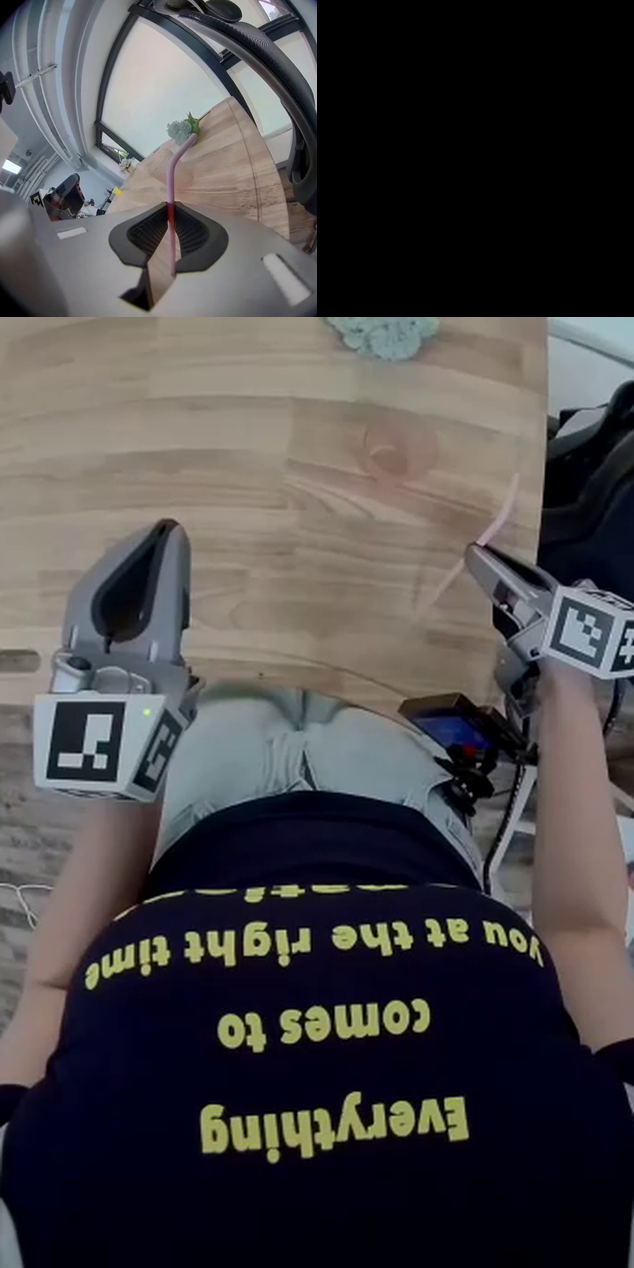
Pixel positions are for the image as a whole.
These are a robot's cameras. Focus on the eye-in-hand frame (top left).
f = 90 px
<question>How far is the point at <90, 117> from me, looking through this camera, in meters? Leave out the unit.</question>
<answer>1.269</answer>
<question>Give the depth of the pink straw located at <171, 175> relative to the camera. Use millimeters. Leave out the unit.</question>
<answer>104</answer>
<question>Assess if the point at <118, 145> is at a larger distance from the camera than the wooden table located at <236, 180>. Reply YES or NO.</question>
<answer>YES.</answer>
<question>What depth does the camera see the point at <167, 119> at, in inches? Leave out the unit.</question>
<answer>39.6</answer>
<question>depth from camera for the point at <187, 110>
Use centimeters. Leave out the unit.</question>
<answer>82.6</answer>
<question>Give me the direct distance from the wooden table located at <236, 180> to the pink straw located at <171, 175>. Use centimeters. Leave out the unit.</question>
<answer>12.2</answer>
